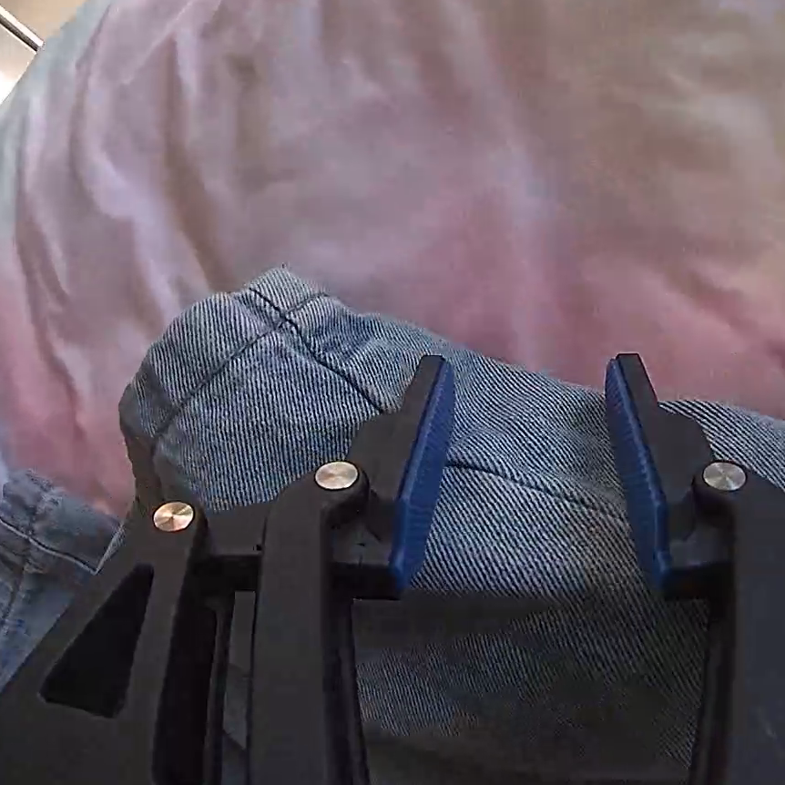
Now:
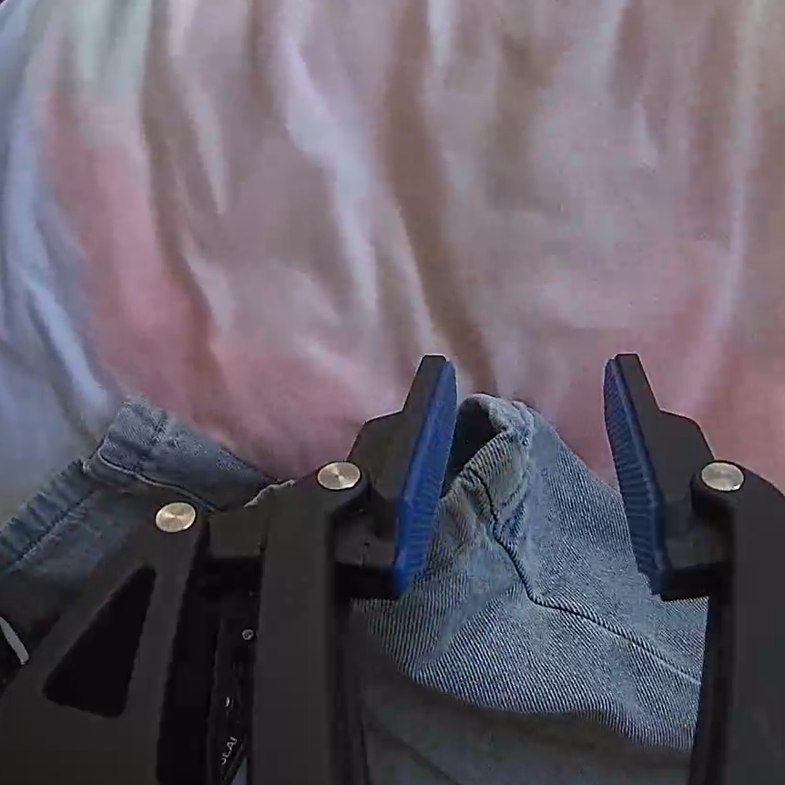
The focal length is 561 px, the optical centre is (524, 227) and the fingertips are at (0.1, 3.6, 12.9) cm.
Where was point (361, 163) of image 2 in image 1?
[152, 210]
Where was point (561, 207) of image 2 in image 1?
[301, 171]
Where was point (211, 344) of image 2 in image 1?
[79, 415]
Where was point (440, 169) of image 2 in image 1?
[203, 188]
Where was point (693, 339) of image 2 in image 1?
[501, 252]
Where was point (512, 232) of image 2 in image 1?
[269, 216]
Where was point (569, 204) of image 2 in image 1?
[308, 165]
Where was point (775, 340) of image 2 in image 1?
[613, 219]
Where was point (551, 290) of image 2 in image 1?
[319, 255]
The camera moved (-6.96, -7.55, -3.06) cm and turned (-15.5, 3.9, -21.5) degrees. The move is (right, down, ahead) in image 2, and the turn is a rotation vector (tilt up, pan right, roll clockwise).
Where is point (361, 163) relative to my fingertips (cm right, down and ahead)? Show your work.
In image 1: (152, 210)
Lens distortion: too large to triangulate
Estimated depth ≈ 17.1 cm
Right of the camera = (x - centre x) * depth / focal length = (361 - 524) * 17.1 / 561 = -5.0 cm
Down from the camera = (y - centre y) * depth / focal length = (163 - 227) * 17.1 / 561 = -2.0 cm
Offset = (right, down, depth) - fingertips = (-5.0, -2.0, 17.1) - (0.1, 3.6, 12.9) = (-5.1, -5.6, 4.2) cm
Is that point where the fingertips would close? no
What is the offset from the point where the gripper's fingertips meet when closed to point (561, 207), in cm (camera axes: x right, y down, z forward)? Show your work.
In image 1: (301, 171)
Lens distortion: small
With the camera's turn undone = (301, 171) rotated by (15.5, -3.9, 21.5) degrees = (305, -90)
Shift in y = -90 - 207 = -297 px
Pixels from centre = -90 - 227 = -317 px
Depth = (focal length * move down - pixels from centre * move ahead) / shift = (561 * (-7.55) - (-317) * (-3.06)) / (-297) = (-4235.55 - 970.02) / (-297) = -5205.57 / (-297) = 17.5 cm
Right of the camera = (x - centre x) * depth / focal length = (561 - 524) * 17.5 / 561 = 1.2 cm
Down from the camera = (y - centre y) * depth / focal length = (207 - 227) * 17.5 / 561 = -0.6 cm
Offset = (right, down, depth) - fingertips = (1.2, -0.6, 17.5) - (0.1, 3.6, 12.9) = (1.1, -4.2, 4.6) cm
Is that point where the fingertips would close? no
